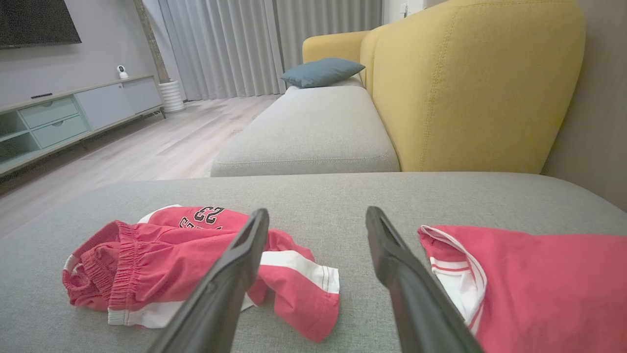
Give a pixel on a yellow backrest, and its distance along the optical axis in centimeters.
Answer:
(470, 83), 46.6 centimeters

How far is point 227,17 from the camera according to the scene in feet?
10.53

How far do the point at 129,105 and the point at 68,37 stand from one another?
711 mm

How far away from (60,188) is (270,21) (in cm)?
301.9

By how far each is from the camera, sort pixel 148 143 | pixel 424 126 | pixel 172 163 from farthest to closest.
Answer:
1. pixel 148 143
2. pixel 172 163
3. pixel 424 126

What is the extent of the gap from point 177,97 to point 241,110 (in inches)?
39.70

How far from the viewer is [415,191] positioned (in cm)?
40.0

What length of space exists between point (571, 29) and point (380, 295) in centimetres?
59.5

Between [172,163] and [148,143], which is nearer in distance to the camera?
[172,163]

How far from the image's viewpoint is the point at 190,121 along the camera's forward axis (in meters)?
2.66

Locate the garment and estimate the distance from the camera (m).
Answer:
(181, 260), 0.233 m

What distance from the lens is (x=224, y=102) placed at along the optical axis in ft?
11.32

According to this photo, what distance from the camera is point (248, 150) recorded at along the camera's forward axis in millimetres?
720

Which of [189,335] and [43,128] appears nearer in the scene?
[189,335]

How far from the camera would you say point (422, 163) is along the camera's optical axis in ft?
1.93

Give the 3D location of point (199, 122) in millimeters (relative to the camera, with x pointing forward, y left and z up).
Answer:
(2539, 1207, 775)

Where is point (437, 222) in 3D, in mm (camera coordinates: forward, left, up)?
(323, -166, -36)

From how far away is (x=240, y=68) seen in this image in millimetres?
3533

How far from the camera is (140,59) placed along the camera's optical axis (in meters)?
2.88
